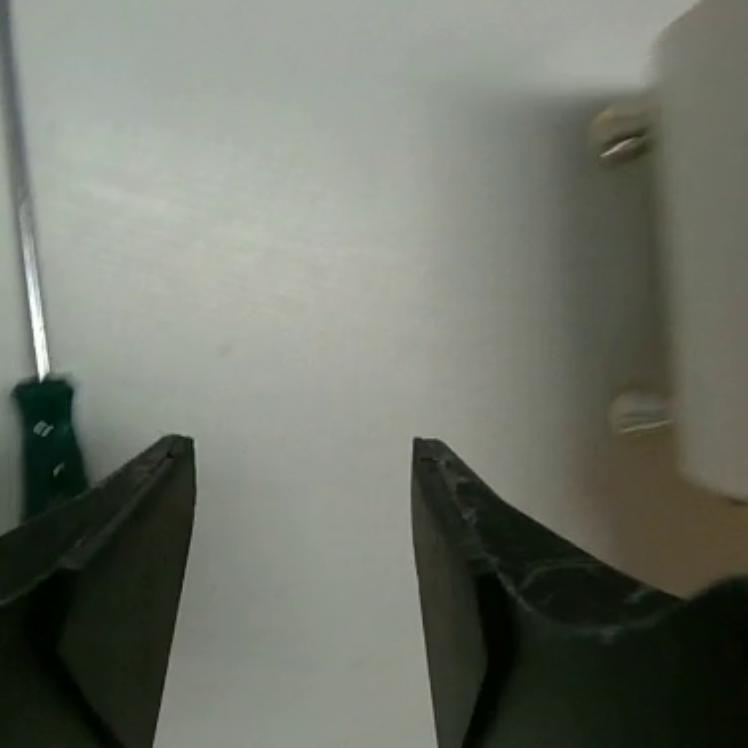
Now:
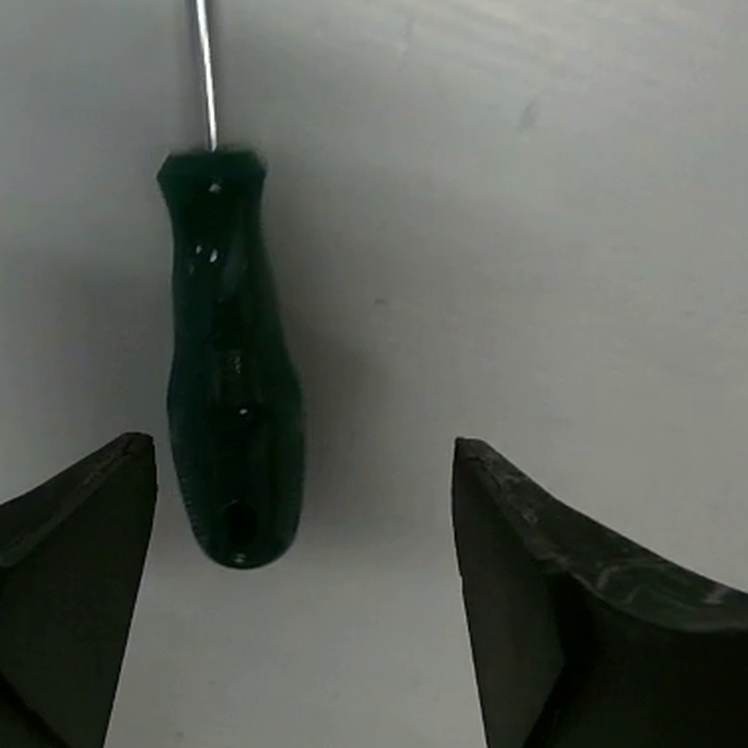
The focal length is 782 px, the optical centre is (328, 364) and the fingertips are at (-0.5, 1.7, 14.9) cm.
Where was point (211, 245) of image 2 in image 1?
[45, 428]
